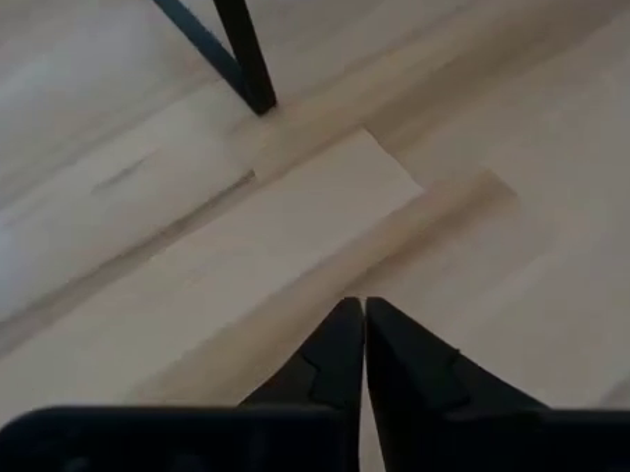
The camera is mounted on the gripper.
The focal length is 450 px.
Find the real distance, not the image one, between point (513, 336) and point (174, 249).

5.2 inches

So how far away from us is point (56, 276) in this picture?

7.5 inches

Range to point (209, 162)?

8.0 inches

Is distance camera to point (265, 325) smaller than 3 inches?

no

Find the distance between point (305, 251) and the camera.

7.0 inches

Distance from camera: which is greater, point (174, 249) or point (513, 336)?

point (174, 249)

